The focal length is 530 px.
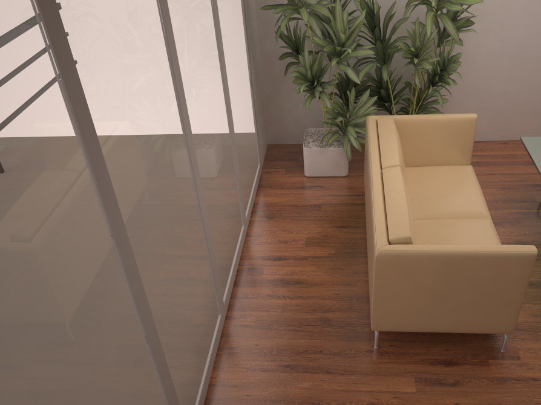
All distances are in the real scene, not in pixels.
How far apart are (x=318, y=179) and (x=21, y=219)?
3927 mm

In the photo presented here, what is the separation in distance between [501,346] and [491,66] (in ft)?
9.62

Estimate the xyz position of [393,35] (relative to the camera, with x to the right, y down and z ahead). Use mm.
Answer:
(1144, -1539, 5076)

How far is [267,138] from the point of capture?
228 inches

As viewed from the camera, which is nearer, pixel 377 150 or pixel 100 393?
pixel 100 393

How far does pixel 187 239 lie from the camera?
9.29 feet

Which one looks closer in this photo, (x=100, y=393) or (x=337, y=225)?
(x=100, y=393)

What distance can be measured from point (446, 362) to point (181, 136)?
207 cm

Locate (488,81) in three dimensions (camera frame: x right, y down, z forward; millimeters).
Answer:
(2091, -1155, 5201)

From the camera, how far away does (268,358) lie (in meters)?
3.35

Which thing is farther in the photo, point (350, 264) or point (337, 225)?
point (337, 225)

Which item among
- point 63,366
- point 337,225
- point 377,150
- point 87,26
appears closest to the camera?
point 63,366

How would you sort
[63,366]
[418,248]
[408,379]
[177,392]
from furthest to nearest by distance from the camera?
[408,379]
[418,248]
[177,392]
[63,366]

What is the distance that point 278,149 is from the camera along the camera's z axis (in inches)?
225

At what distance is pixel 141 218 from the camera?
2.21 meters

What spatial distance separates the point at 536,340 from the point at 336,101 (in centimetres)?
262

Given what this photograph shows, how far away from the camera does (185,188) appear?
2818 mm

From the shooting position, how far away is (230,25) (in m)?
3.97

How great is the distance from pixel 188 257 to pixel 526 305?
2.33 m

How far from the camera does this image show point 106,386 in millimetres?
1841

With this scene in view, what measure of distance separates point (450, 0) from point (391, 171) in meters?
1.50

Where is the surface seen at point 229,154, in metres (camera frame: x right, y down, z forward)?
(-0.29, -0.34, 3.90)

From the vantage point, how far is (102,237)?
185cm
